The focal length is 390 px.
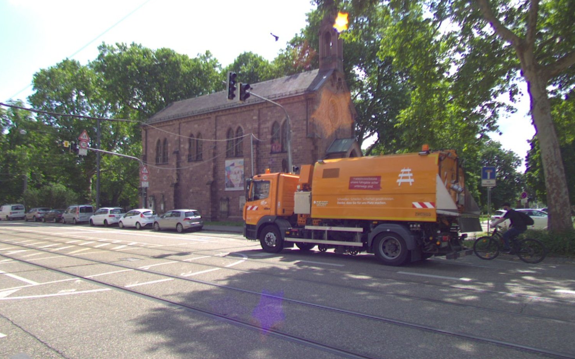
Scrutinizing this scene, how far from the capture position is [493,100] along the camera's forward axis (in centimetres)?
1993

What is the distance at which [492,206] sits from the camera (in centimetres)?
1114

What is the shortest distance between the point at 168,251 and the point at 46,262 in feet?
11.4

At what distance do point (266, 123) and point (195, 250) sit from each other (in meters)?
19.5

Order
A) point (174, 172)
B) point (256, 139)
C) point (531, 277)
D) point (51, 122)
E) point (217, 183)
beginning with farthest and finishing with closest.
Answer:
point (51, 122), point (174, 172), point (217, 183), point (256, 139), point (531, 277)

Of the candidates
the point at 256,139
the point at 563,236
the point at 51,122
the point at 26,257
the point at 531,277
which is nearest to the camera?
the point at 531,277

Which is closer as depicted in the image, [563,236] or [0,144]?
[563,236]

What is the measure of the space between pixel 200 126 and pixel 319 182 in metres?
24.1

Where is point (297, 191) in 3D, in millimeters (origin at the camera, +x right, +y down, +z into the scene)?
(329, 407, 13011)

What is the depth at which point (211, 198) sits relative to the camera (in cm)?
3256

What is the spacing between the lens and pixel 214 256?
35.5ft

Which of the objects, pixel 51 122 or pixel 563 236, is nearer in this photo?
pixel 563 236

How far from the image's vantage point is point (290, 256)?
429 inches

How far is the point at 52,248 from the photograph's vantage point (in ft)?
42.2

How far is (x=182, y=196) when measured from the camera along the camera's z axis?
35184 mm

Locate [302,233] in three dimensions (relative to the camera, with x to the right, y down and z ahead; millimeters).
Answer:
(455, 1647, 12176)

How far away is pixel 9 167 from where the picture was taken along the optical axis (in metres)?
61.9

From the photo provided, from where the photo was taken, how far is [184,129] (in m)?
35.4

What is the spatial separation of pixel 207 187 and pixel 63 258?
74.0 feet

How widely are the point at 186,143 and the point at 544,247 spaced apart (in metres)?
29.2

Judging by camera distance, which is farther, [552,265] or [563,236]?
[563,236]

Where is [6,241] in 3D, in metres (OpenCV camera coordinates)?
(-11.65, 2.49, 15.06)

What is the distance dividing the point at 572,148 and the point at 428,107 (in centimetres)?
2926
